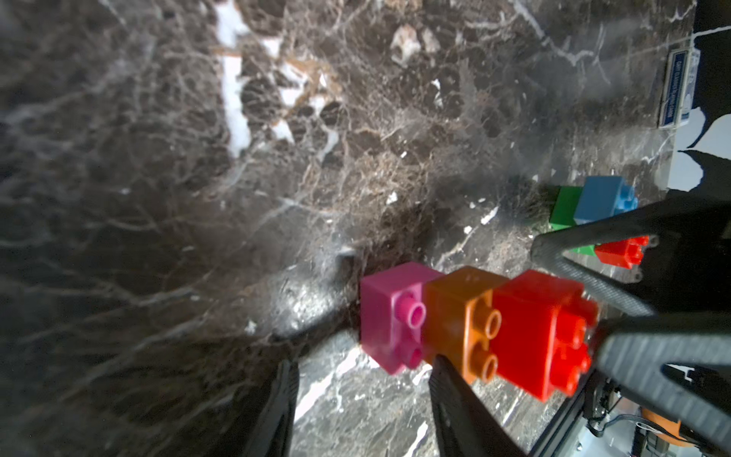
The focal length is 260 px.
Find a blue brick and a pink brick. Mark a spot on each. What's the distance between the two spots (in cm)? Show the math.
Blue brick: pixel (607, 198), depth ≈ 17.1 cm
Pink brick: pixel (392, 307), depth ≈ 9.3 cm
Difference across the image ≈ 16.0 cm
Depth difference = 17.1 - 9.3 = 7.8 cm
Straight-line distance = √(difference across the image² + depth difference²) = √(16.0² + 7.8²) = 17.8 cm
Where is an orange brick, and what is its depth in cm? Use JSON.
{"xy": [460, 327], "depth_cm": 8.6}
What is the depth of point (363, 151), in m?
0.102
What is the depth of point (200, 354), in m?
0.079
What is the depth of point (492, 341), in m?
0.096
